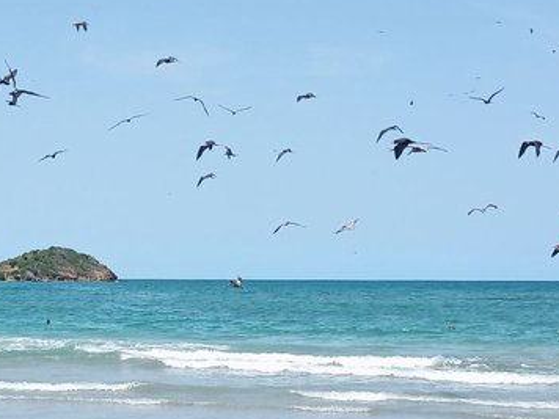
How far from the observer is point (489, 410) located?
21860 millimetres

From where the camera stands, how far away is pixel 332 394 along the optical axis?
80.4 feet

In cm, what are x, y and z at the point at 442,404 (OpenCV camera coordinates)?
(315, 378, 2299)

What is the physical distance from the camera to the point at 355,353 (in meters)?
37.5

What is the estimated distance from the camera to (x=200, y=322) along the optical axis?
5681 cm

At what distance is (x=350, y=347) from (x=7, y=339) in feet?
40.0

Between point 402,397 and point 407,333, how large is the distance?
24.4 m

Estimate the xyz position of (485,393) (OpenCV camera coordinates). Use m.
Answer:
(4.42, 3.94, 25.47)

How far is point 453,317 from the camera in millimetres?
60086

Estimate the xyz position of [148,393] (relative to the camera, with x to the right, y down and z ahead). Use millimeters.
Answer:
(-2726, 3822, 24367)

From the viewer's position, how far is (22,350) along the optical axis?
35441mm

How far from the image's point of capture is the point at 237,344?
1641 inches

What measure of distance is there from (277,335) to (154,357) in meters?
14.1

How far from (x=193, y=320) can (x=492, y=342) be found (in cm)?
1944

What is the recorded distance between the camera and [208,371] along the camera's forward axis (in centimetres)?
3074

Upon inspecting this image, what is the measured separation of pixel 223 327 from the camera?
2084 inches

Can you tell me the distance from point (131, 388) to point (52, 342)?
50.5 ft
